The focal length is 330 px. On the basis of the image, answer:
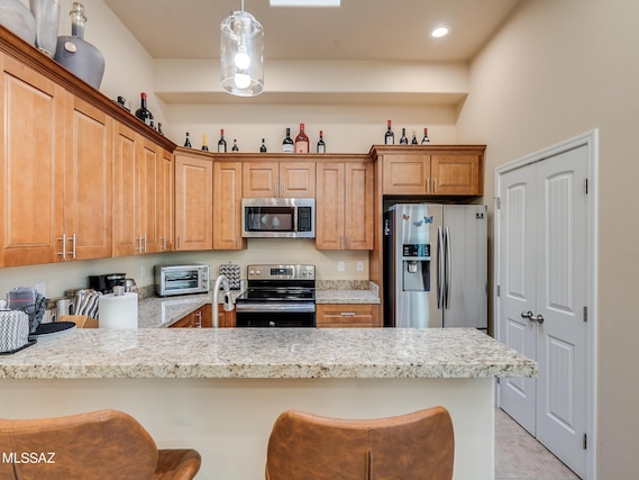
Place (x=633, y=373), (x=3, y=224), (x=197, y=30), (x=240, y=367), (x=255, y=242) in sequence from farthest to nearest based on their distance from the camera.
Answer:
(x=255, y=242), (x=197, y=30), (x=633, y=373), (x=3, y=224), (x=240, y=367)

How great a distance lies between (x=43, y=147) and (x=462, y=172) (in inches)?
125

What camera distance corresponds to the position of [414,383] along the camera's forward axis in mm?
1076

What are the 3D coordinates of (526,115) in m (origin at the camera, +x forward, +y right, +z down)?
(2.55, 1.57, -0.95)

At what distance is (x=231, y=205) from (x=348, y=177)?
127 centimetres

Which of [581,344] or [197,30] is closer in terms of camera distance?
[581,344]

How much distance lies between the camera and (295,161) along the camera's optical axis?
3496 mm

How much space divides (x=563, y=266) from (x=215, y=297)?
7.12ft

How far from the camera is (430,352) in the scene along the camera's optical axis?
102cm

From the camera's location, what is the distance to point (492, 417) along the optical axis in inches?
41.7

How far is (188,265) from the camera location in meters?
3.39

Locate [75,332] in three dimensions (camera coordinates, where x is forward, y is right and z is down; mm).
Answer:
(1267, -934, 352)

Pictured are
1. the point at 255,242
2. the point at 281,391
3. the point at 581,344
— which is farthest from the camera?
the point at 255,242

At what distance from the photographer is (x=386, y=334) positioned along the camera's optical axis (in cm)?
123

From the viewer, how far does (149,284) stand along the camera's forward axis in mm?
3325

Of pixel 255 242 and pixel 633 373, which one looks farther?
pixel 255 242

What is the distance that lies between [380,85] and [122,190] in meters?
2.64

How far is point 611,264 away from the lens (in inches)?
71.9

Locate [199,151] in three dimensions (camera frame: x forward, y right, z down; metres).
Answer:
(3.37, -1.22, -0.90)

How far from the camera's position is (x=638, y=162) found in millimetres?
1663

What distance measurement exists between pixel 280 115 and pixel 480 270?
8.77 feet

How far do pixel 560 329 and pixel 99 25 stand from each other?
3980 millimetres
